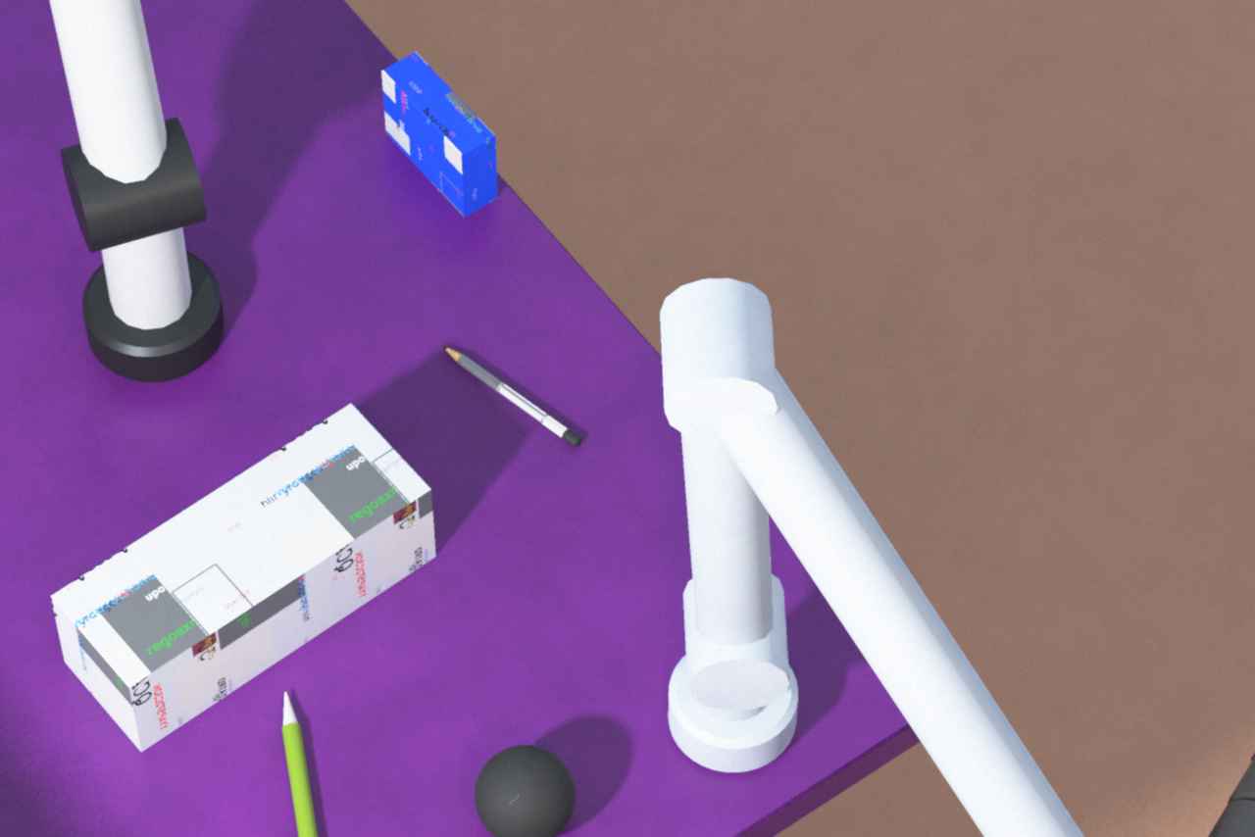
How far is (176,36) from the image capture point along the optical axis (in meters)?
2.668

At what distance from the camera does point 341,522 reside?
7.777ft

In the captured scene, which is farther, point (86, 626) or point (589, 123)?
point (589, 123)

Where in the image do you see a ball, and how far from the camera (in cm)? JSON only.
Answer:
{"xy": [525, 793], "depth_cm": 229.4}

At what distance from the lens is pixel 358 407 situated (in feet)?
8.219

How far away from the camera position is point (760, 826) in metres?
2.350

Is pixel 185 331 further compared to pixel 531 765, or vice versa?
pixel 185 331

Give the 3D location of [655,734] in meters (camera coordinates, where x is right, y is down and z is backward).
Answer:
(0.016, 0.181, -2.377)

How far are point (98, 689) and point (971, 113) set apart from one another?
153.8 centimetres

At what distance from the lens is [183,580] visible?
234.8 centimetres

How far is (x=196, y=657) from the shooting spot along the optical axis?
91.98 inches

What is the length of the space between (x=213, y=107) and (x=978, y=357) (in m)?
1.098

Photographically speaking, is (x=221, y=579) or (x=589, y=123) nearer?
(x=221, y=579)

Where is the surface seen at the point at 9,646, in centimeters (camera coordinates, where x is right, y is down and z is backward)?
(-35.9, 13.2, -241.0)

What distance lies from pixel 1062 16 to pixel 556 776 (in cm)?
164.0

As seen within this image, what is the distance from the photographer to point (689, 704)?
234.8cm

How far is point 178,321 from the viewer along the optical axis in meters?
2.497

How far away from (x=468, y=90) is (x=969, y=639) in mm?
715
